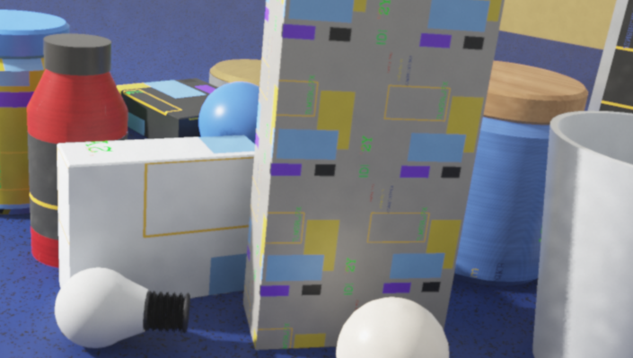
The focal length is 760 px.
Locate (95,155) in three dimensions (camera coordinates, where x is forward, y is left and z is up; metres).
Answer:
(0.323, 0.093, 0.010)

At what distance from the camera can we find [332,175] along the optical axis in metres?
0.301

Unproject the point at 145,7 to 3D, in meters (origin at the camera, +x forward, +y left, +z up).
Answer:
(1.104, 0.246, 0.247)

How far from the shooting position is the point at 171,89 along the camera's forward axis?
1.961ft

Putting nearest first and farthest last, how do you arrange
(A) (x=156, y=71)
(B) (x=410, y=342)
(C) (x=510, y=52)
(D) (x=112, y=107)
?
(B) (x=410, y=342), (D) (x=112, y=107), (A) (x=156, y=71), (C) (x=510, y=52)

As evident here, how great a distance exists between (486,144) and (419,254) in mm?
78

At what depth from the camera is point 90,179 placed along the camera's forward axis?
0.315 meters

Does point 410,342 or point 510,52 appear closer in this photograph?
point 410,342

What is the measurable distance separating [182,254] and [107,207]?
43 millimetres

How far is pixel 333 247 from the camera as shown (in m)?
0.313

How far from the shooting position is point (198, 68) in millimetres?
788

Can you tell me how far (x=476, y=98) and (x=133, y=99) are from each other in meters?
0.336

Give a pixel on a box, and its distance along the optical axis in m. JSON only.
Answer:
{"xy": [158, 212], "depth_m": 0.334}

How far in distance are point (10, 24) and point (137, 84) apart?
0.203m

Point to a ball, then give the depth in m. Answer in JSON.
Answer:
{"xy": [392, 350], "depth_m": 0.272}

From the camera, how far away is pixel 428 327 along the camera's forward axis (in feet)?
0.920

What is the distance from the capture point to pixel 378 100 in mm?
293

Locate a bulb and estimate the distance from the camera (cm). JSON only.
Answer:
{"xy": [115, 309], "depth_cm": 30.1}

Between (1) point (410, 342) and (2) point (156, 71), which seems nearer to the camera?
(1) point (410, 342)

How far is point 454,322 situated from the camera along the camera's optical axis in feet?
1.186
